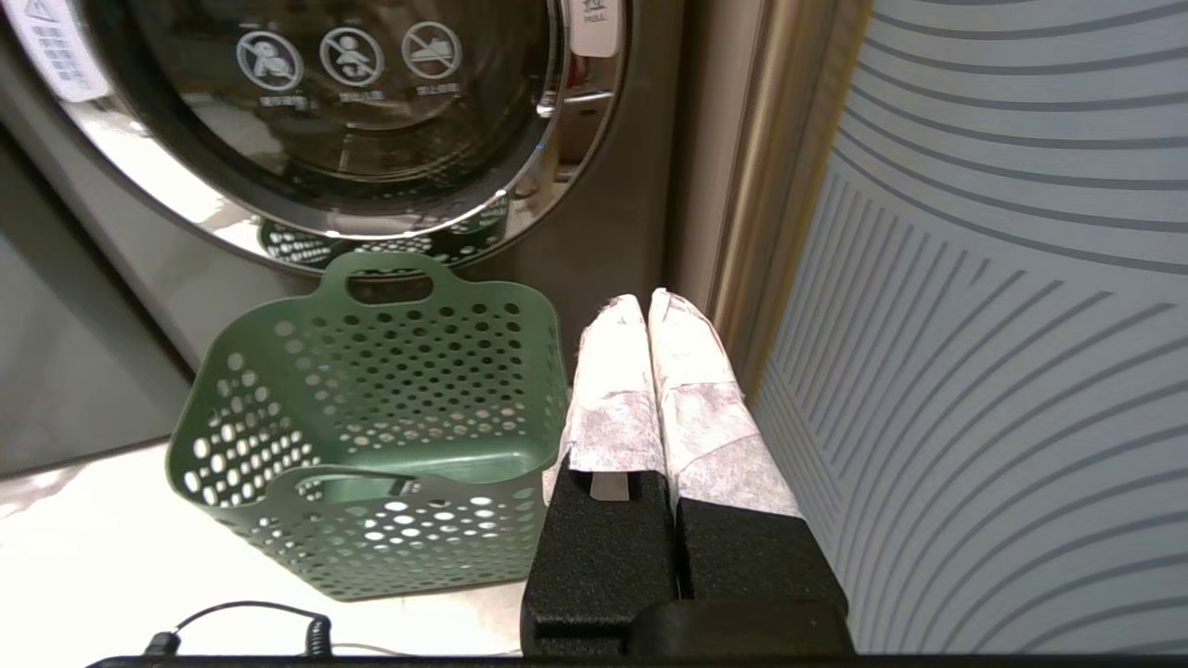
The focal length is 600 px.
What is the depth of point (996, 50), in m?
0.219
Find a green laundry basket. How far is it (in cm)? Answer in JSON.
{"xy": [365, 442], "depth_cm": 85.9}
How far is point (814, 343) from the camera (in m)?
0.391
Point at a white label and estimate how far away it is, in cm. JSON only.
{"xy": [63, 80], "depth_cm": 51.9}
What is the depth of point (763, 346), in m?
0.464
